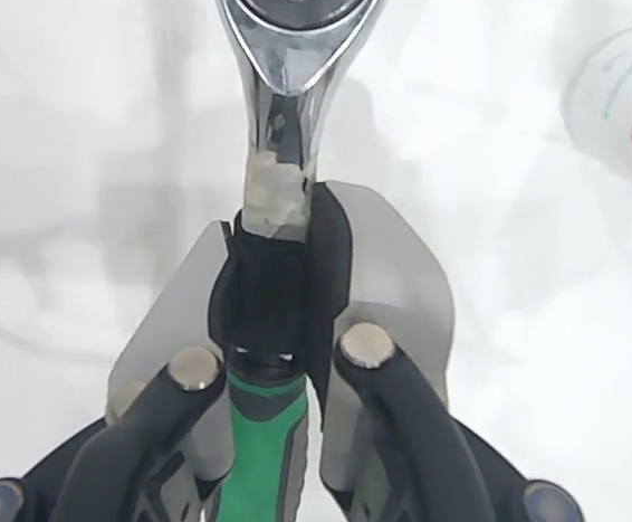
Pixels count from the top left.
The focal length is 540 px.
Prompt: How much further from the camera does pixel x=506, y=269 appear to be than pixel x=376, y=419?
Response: 103 mm.

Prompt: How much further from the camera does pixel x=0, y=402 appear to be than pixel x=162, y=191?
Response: 47 mm.

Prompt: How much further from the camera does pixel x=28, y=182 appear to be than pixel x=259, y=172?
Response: 65 mm.

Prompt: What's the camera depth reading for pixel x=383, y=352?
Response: 88 mm.

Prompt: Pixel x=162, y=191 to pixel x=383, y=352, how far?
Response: 112 mm.

